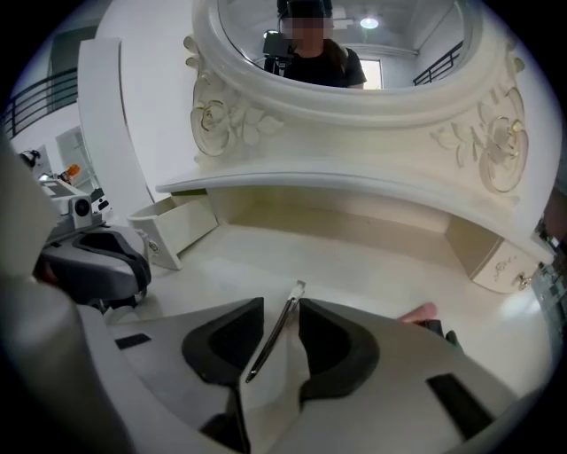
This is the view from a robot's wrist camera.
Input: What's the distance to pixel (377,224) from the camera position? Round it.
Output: Looks like 0.18 m.
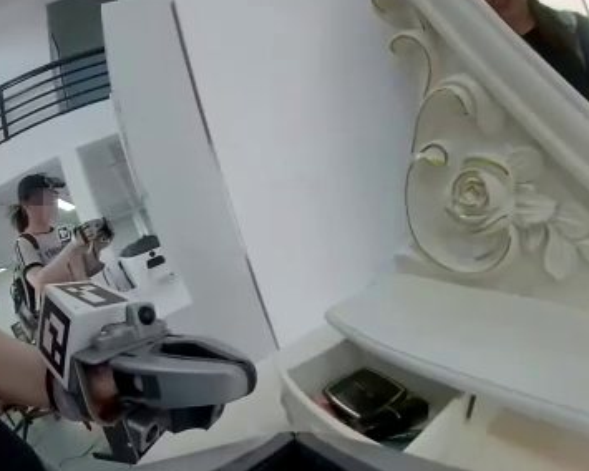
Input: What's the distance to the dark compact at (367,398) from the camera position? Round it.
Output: Looks like 0.20 m.
